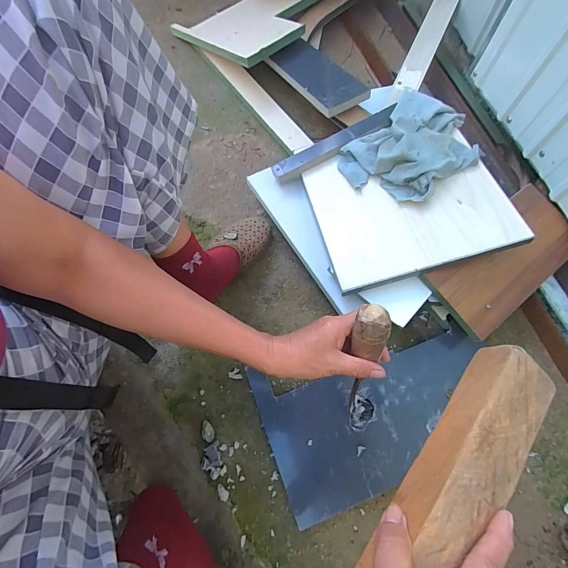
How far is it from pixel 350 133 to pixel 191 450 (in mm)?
594

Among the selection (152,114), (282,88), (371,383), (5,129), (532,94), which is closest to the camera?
(5,129)

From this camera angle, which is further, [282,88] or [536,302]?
[282,88]

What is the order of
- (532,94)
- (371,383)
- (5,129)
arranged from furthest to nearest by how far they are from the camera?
1. (532,94)
2. (371,383)
3. (5,129)

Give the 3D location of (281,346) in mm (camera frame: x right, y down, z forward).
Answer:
(-2, 64, 327)

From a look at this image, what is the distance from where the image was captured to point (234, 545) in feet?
1.422

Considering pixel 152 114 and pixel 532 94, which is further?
pixel 532 94

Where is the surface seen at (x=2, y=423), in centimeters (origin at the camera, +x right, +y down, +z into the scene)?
(-21.9, 10.9, 25.3)

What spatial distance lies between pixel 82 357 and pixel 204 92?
665mm

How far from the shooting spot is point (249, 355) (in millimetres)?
322

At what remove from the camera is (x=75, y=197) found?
0.288m

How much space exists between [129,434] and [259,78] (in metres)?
0.764

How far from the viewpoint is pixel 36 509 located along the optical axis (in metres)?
0.246

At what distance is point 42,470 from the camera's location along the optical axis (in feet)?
0.934

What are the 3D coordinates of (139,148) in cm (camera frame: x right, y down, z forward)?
(-13.8, -13.0, 31.0)

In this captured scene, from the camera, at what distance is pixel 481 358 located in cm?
29.3

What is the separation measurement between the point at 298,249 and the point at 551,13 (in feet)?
1.841

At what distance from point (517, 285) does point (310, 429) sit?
384 millimetres

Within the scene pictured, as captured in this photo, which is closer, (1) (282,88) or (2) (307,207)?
(2) (307,207)

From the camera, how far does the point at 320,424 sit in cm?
47.6

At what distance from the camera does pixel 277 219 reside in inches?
22.91

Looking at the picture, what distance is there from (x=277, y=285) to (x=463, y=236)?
0.303 metres

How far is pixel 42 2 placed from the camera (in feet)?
0.717
